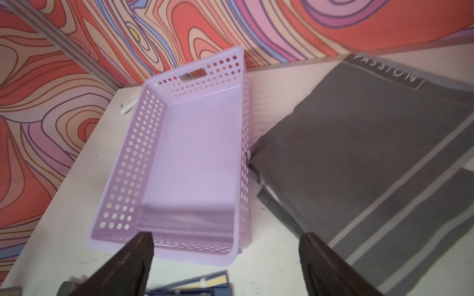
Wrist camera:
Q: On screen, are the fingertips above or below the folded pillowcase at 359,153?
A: below
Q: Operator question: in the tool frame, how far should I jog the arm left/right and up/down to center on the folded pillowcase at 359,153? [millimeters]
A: 178 millimeters right, then 21 millimeters down
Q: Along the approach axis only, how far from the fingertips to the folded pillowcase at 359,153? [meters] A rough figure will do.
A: 0.14 meters
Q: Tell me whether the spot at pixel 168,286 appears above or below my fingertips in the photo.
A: below
